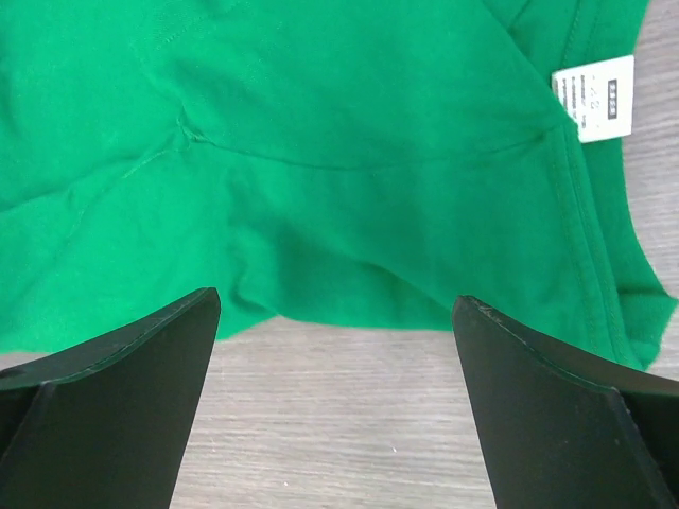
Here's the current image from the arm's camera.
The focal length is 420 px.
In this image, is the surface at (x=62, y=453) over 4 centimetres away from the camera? Yes.
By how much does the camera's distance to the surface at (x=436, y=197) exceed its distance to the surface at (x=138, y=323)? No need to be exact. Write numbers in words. Nine centimetres.
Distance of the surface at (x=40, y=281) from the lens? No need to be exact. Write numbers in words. Twenty-nine centimetres.
